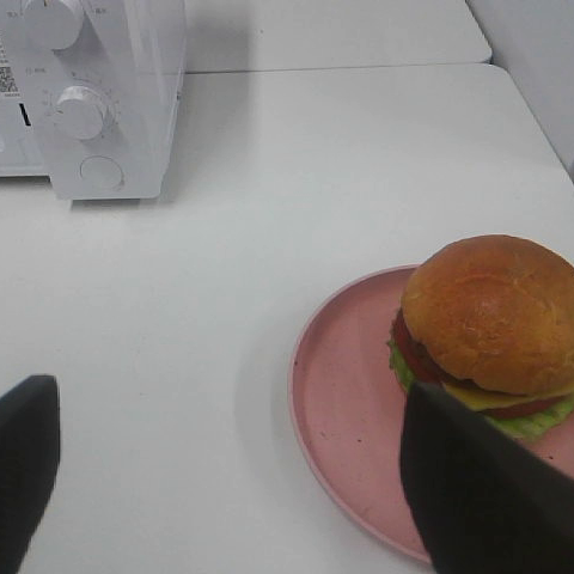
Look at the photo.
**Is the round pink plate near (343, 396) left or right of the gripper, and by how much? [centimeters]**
Right 7.4 centimeters.

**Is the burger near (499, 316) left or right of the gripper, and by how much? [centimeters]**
Right 14.2 centimeters.

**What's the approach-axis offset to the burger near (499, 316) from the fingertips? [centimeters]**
18.2 centimeters.

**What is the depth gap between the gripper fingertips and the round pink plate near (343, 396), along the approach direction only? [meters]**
0.228 meters.

